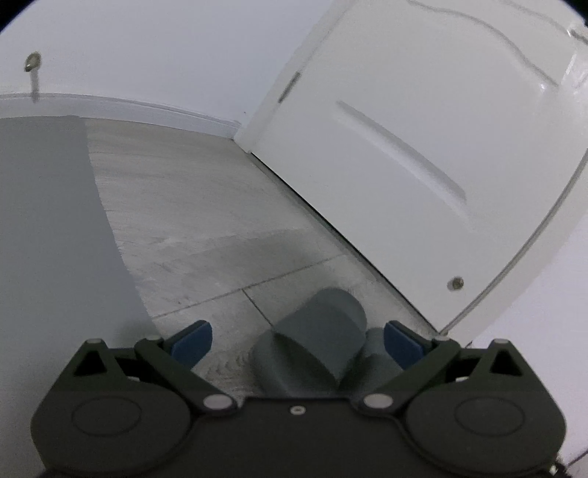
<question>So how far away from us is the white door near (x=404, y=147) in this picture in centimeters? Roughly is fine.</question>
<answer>Maybe 63 centimeters.</answer>
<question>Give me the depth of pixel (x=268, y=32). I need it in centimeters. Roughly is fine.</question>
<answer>That's 67 centimeters.</answer>
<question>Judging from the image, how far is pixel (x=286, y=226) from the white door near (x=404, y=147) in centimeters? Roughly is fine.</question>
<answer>Around 36 centimeters.</answer>
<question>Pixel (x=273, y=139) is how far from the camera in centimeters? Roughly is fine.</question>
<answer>Looks like 84 centimeters.</answer>
